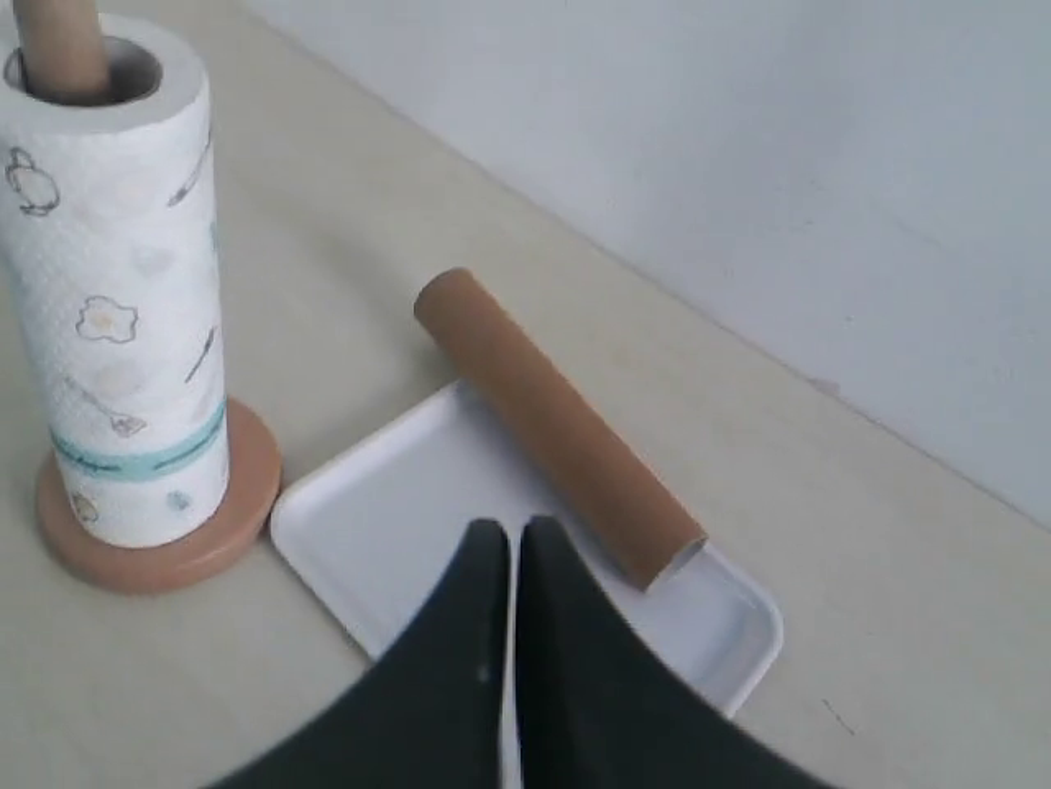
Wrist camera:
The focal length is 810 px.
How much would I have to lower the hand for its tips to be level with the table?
approx. 12.4 inches
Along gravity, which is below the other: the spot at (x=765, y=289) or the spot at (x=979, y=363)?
the spot at (x=765, y=289)
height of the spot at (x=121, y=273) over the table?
approx. 8.3 inches
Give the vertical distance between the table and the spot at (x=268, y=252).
approx. 0.0 inches
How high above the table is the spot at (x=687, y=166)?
approx. 4.7 inches
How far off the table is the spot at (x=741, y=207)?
approx. 4.4 inches
